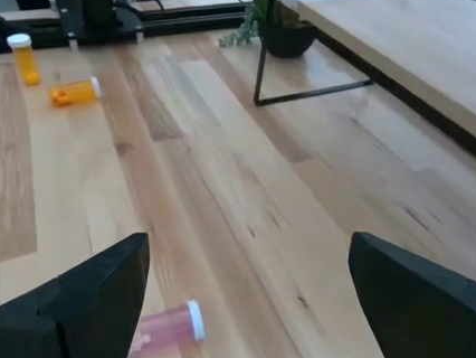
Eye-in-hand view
the pink bottle at [173, 328] L-R distance from jaws ... 42 mm left
the pink bottle at [173, 328] up/down from approach axis (gripper frame) ... 129 mm down
